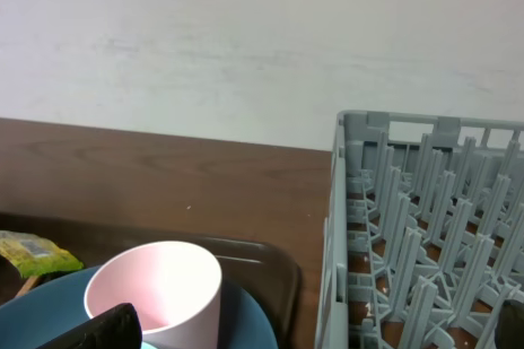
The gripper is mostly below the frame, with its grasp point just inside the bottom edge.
Tell me how far into the scene the plate near (45, 313) sits, measured from the camera.
[a] 0.39m
[b] 0.25m
Answer: [b] 0.25m
In this picture, how far from the camera is the brown tray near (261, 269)?
[a] 0.51m
[b] 0.73m
[c] 0.36m
Answer: [c] 0.36m
left or right for the brown tray
[a] left
[b] right
Answer: [a] left
